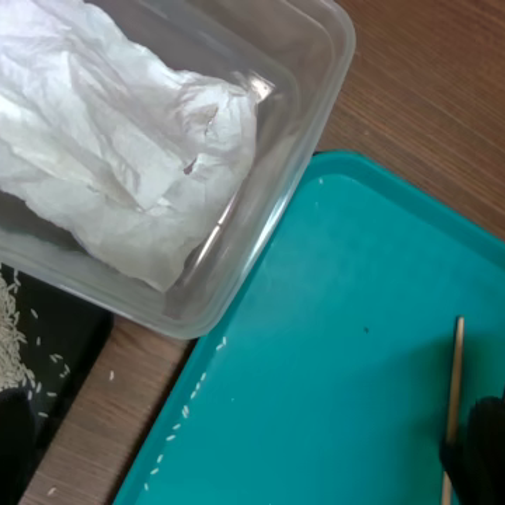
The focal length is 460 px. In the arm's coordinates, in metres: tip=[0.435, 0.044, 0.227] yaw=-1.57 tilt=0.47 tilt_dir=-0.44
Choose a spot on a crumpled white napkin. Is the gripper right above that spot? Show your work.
Crumpled white napkin: pixel (112, 140)
Spot straight below the gripper: (191, 311)
Offset right in the image ≈ -0.041 m
Offset up in the image ≈ 0.090 m
Image right, in the arm's axes = (cos(yaw), sin(yaw)) = (cos(-1.57), sin(-1.57)) = (0.001, -1.000)
Image up, in the arm's axes = (-sin(yaw), cos(yaw)) = (1.000, 0.001)
Move = offset right · image right + offset up · image up = -0.041 · (0.001, -1.000) + 0.090 · (1.000, 0.001) = (0.090, 0.041) m
New position = tip + move = (0.435, 0.044) + (0.090, 0.041) = (0.525, 0.085) m
Distance to move = √(0.090² + 0.041²) = 0.099 m
Lined up (within 0.02 m)? 0.099 ≥ 0.02, so no
